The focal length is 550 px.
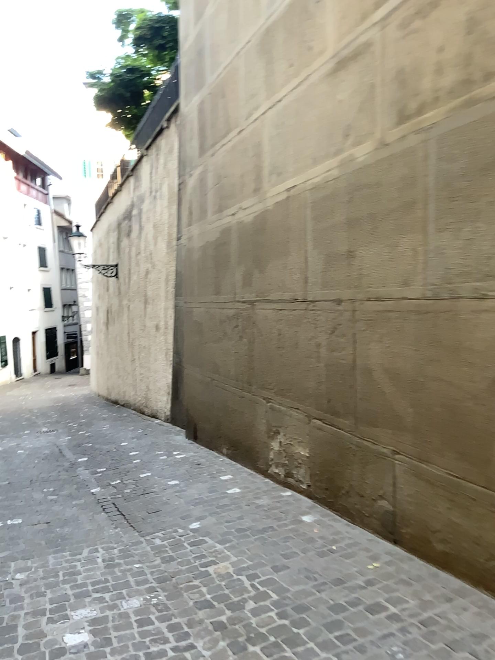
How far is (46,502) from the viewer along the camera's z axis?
4625mm

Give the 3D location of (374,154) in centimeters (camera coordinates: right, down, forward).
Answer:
(77, -101, 330)

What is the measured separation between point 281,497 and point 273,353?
1.21 meters

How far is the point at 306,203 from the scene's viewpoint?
4094 millimetres

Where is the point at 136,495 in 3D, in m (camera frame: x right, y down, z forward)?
(-0.94, 1.47, 4.67)

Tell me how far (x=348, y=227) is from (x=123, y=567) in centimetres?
253

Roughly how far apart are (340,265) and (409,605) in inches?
81.1

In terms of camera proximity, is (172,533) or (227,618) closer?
(227,618)

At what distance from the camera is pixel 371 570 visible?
2.93 m

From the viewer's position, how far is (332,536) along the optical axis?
135 inches

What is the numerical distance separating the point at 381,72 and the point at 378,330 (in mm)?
1515

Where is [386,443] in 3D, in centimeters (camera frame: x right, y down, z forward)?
(85, 73, 331)

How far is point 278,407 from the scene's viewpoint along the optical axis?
4.77 meters

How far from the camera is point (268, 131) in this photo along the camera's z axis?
4.72m

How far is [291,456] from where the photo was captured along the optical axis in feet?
15.0

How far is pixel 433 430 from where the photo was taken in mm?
2924

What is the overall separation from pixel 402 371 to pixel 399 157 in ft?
3.97

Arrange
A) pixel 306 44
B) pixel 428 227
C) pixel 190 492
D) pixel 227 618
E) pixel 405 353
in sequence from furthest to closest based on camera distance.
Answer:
pixel 190 492, pixel 306 44, pixel 405 353, pixel 428 227, pixel 227 618

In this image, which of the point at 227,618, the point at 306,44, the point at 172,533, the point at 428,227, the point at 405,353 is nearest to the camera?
the point at 227,618

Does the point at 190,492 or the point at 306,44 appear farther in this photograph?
the point at 190,492

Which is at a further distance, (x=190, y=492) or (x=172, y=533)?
(x=190, y=492)

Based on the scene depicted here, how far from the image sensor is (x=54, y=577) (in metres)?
3.16

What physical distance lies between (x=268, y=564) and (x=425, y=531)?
895 millimetres
